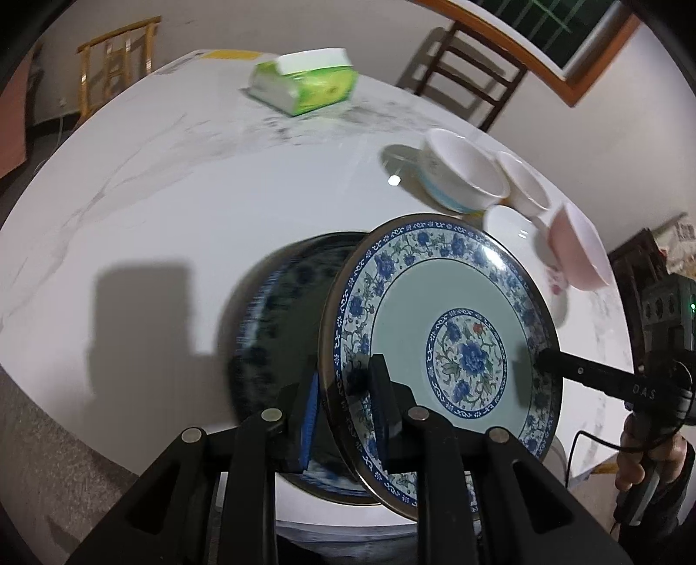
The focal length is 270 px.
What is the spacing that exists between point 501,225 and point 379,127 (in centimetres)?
22.5

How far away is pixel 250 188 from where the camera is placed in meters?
0.22

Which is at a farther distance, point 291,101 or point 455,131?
point 455,131

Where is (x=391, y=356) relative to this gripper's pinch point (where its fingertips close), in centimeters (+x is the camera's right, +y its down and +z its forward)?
(2.4, -0.3, 0.8)

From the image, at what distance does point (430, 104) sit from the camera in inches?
18.28

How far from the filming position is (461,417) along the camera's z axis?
0.457 ft

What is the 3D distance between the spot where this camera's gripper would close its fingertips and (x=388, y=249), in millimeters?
69

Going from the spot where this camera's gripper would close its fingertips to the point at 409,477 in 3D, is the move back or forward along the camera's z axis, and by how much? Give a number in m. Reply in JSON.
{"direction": "back", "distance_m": 0.022}

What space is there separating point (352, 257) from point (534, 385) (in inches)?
6.67

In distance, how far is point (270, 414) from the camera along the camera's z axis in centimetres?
7.8

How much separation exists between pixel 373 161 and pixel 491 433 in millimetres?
307

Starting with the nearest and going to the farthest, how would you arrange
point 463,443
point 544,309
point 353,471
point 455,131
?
point 463,443 < point 353,471 < point 544,309 < point 455,131

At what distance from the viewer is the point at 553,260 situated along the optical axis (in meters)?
0.30

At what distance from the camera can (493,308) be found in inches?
7.00

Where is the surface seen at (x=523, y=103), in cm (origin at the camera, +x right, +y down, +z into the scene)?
(79.5, -86.4, 76.4)

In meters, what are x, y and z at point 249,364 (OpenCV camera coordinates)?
(-0.059, 0.042, 0.150)

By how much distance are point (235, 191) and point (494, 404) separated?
0.27 metres

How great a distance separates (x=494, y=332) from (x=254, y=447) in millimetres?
172

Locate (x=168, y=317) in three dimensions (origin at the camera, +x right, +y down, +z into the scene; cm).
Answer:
(-12.7, 1.6, 16.0)

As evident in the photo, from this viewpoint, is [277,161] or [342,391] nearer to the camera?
[342,391]

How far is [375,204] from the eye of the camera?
0.26 metres

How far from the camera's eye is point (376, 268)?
0.14 metres

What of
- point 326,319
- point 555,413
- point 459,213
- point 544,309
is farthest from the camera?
point 459,213

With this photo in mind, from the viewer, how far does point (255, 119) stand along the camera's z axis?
0.27 meters

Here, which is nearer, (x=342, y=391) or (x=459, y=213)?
(x=342, y=391)

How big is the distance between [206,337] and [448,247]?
0.18 metres

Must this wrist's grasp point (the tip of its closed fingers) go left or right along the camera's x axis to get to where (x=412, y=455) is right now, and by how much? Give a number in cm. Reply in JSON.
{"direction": "right", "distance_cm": 1.9}
